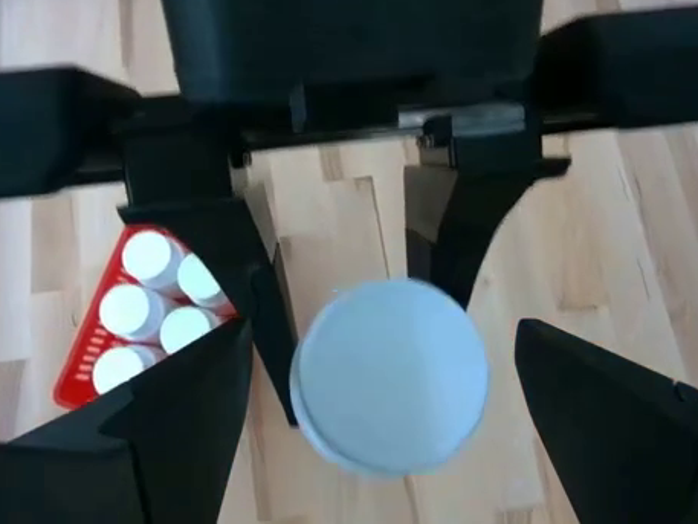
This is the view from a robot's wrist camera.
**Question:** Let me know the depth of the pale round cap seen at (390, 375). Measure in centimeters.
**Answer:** 9.0cm.

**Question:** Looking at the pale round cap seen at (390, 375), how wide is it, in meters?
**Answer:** 0.036m.

